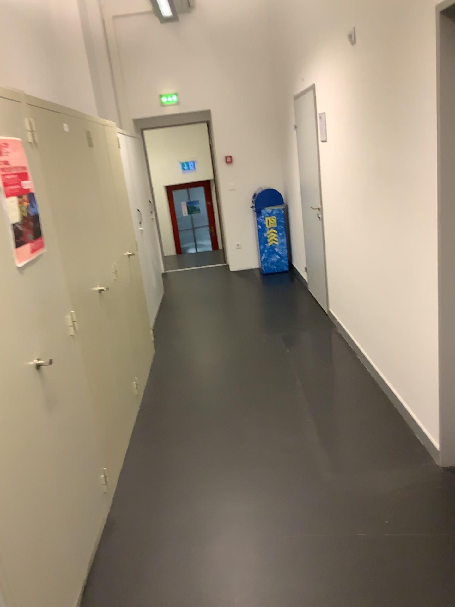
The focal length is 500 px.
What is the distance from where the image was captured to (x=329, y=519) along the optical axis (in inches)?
85.6

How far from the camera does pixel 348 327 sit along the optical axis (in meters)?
3.89

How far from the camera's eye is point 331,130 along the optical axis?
11.9ft

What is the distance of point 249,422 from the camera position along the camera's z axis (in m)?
3.04

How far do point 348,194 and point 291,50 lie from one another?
6.76ft

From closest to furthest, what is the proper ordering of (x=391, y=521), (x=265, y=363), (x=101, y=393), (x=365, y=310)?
(x=391, y=521), (x=101, y=393), (x=365, y=310), (x=265, y=363)

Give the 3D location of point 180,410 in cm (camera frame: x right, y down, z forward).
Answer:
(-30, 73, 326)

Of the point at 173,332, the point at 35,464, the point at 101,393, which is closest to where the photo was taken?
the point at 35,464

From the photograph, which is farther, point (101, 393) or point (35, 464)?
point (101, 393)

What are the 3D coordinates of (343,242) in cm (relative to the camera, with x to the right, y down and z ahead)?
(87, -41, 375)

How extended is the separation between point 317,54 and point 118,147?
5.85 feet

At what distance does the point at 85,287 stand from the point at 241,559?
1.47 metres

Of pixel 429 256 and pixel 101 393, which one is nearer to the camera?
pixel 429 256

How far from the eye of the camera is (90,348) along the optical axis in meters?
2.52

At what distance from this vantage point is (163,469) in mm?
2670

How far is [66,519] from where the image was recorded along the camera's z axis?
1.91m

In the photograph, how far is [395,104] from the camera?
237 cm

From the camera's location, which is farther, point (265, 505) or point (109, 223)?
point (109, 223)

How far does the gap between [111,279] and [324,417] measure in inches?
61.7

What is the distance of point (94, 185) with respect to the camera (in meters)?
3.01

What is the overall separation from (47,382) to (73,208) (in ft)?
3.33

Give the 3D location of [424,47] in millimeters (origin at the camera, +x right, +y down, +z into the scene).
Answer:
(783, -987, 1996)

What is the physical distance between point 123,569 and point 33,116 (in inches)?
74.3
